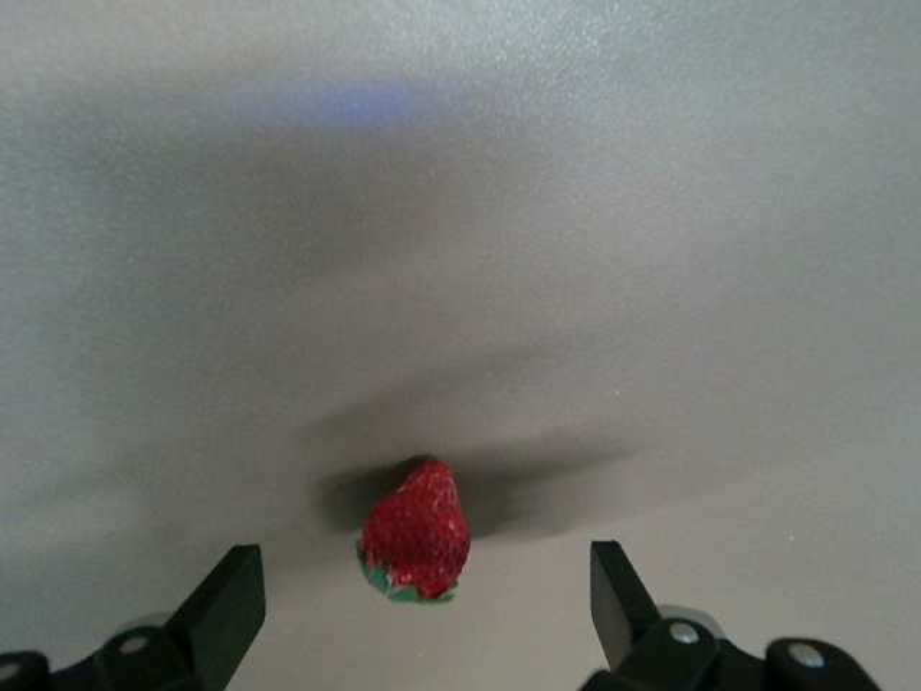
A grasp on the red strawberry @ (x=418, y=533) requires a jaw opening of about 3 centimetres.
The camera sees the red strawberry @ (x=418, y=533) at a depth of 15 centimetres.
